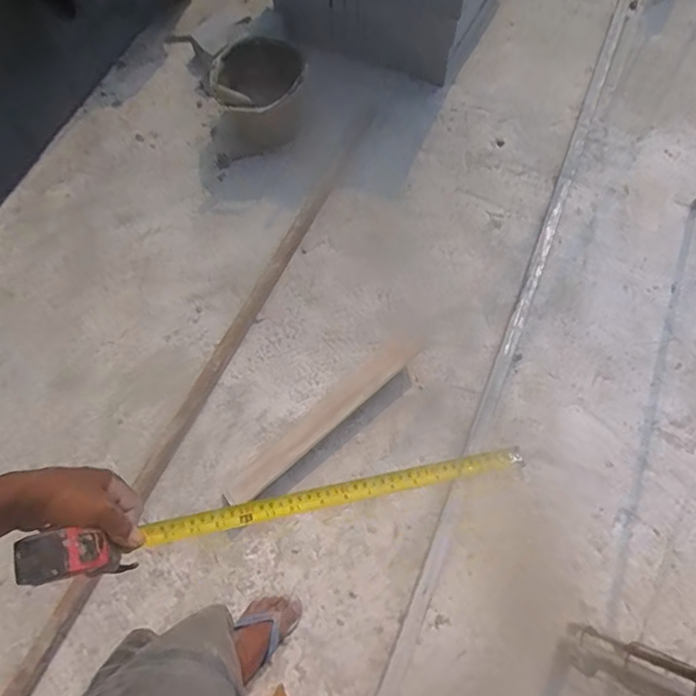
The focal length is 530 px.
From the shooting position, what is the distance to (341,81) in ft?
5.015

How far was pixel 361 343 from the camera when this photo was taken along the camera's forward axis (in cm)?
137.0

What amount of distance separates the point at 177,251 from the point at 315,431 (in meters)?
0.672

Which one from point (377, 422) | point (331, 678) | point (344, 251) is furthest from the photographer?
point (344, 251)

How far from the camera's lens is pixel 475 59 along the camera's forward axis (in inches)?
68.28

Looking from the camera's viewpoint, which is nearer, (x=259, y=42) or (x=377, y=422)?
(x=377, y=422)

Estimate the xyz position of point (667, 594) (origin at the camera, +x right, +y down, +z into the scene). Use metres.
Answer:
(0.677, 0.522, 1.119)

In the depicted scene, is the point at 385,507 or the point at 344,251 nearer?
the point at 385,507

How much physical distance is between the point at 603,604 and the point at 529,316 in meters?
0.677

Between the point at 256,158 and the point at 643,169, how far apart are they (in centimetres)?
114.5

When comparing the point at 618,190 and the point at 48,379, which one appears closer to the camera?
the point at 48,379

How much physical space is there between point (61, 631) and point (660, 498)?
52.31 inches

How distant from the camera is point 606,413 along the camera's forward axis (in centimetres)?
128.0

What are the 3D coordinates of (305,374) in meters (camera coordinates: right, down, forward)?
(-0.106, 0.066, 1.330)

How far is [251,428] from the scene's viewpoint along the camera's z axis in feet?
4.209

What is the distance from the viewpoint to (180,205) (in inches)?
60.28

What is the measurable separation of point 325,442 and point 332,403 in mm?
103

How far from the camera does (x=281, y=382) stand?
4.347 feet

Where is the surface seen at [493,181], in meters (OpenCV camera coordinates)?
(0.427, -0.488, 1.552)

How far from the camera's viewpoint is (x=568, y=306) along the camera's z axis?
1396mm

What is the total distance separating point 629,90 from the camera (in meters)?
1.671

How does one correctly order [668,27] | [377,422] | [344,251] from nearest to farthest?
1. [377,422]
2. [344,251]
3. [668,27]

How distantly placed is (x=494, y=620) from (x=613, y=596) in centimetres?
25.8
